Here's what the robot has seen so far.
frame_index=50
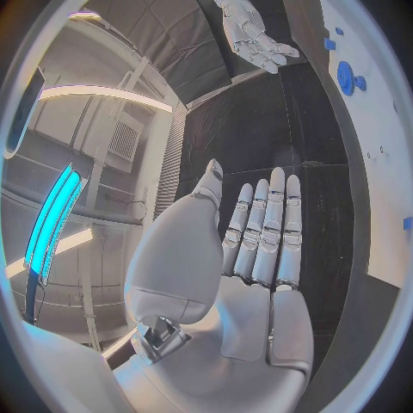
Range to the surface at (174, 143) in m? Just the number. 1.41
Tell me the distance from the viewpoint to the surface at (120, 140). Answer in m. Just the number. 1.56
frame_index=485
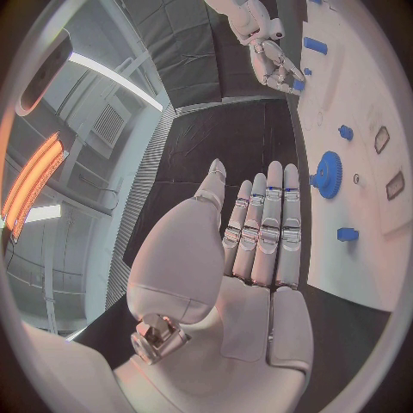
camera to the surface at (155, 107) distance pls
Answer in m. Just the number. 1.48
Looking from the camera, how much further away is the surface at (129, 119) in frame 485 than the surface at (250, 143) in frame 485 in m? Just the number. 0.87
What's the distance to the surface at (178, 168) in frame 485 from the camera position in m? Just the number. 1.03
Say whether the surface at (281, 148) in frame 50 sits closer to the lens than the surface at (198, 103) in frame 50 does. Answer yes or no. Yes.
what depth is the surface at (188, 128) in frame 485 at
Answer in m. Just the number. 1.12
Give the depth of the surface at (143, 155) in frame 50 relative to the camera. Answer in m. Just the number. 1.94
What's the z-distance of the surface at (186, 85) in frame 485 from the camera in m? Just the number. 0.97
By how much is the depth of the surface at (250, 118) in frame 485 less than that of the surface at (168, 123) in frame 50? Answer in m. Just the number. 0.73
